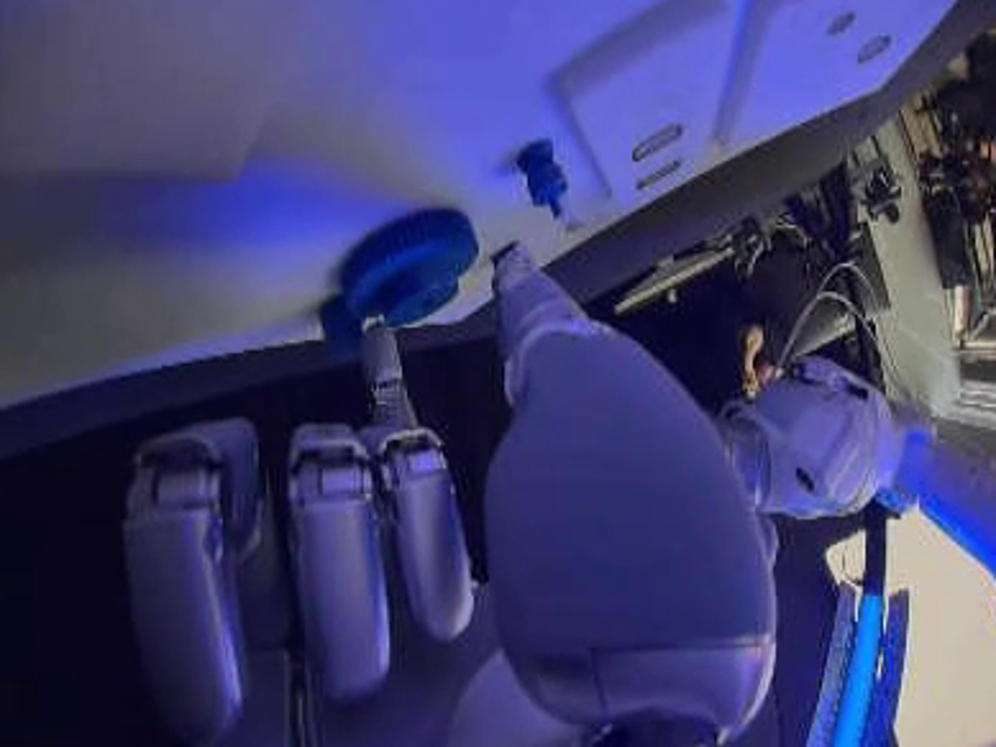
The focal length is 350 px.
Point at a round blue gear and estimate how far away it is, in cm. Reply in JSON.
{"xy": [405, 269], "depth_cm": 13.0}
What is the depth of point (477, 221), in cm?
14.8
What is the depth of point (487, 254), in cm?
19.0
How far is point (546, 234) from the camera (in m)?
0.199
